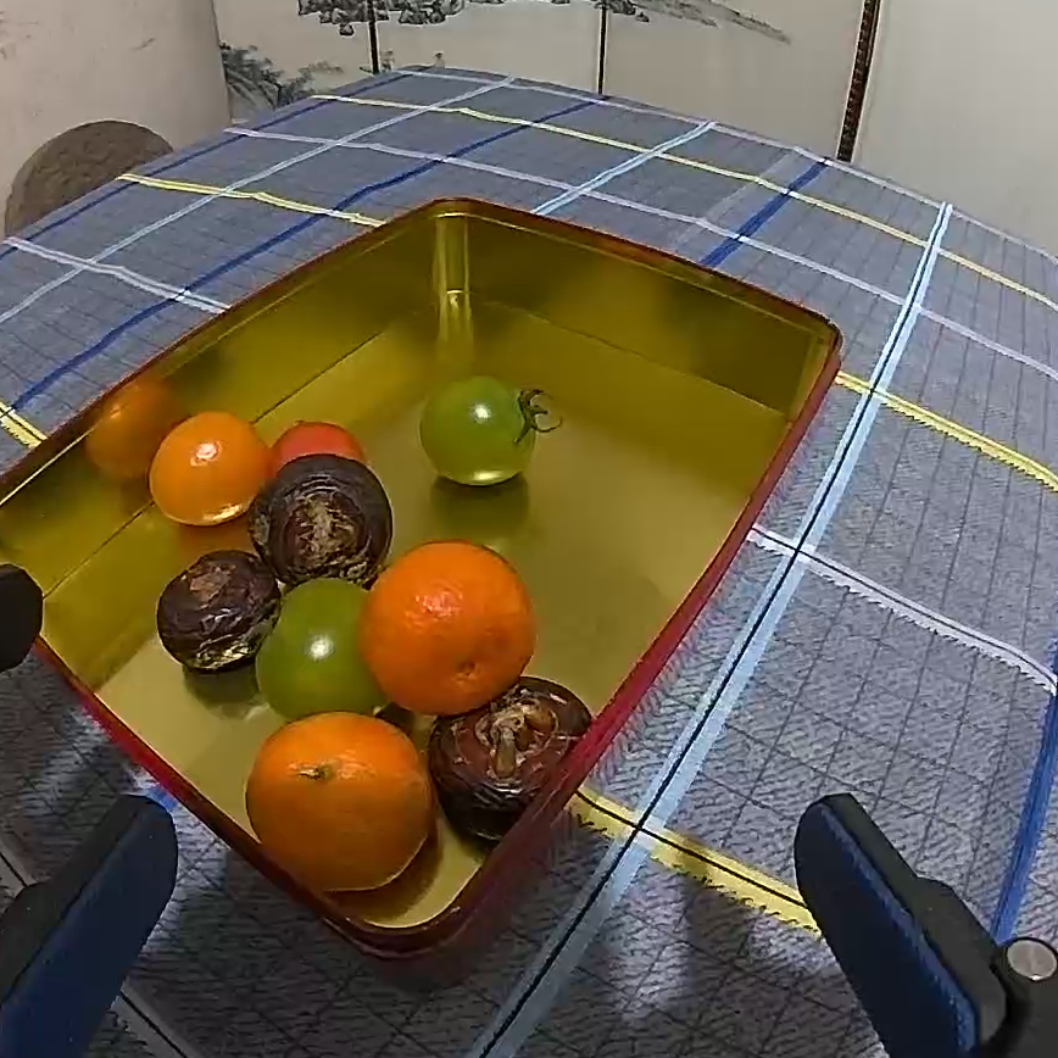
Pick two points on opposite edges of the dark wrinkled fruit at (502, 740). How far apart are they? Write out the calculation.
Physical span ≈ 3.8 cm
Edge pixels: (443, 810), (552, 682)
Apparent span = √((552 - 443)² + (810 - 682)²) = 168 px
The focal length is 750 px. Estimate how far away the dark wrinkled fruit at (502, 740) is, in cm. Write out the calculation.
Distance from the camera = focal length × physical span / apparent span = 750 × 3.8 / 168 = 17.0 cm
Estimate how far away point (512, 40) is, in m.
1.037
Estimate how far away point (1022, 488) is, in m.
0.245
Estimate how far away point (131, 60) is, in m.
1.255
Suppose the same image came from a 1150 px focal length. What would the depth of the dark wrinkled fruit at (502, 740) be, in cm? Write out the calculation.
Distance from the camera = focal length × physical span / apparent span = 1150 × 3.8 / 168 = 26.0 cm
